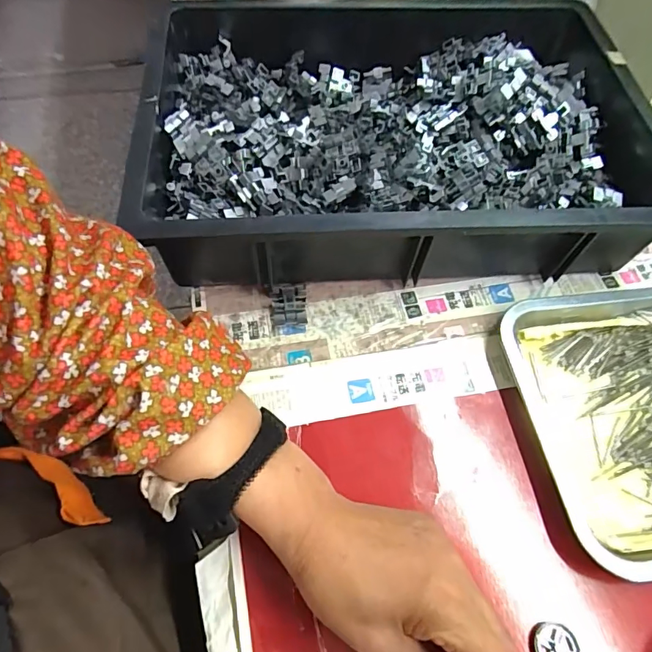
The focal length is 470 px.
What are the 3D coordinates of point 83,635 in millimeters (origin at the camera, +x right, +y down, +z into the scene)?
(-130, 167, 249)

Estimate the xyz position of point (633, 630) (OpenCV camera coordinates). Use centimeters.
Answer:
(19.8, 19.6, 30.5)

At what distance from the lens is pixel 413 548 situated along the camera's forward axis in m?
0.260

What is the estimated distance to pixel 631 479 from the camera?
1.143ft

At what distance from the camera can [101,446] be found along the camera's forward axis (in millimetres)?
246

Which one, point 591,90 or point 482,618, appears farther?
point 591,90

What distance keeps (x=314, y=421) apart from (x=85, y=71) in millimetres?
2076

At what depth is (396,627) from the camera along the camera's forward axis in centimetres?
24.8

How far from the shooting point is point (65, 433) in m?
0.229

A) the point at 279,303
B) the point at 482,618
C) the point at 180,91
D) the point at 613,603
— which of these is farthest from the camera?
the point at 180,91

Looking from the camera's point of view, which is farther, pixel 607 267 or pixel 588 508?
pixel 607 267

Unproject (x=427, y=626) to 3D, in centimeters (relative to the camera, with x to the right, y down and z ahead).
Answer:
(5.1, 15.1, 23.5)

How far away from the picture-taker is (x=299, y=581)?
26.1 centimetres

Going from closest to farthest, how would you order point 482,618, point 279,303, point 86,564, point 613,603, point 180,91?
1. point 482,618
2. point 86,564
3. point 613,603
4. point 279,303
5. point 180,91

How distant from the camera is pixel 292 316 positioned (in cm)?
40.5

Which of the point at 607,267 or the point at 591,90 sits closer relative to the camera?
the point at 607,267

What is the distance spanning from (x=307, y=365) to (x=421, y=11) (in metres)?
0.410

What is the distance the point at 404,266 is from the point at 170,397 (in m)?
0.246

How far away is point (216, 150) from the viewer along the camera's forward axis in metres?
0.413

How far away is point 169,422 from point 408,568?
0.146 metres

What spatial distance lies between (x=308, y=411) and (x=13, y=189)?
23.3cm

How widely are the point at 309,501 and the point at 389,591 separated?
0.061 meters

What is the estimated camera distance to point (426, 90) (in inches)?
19.80
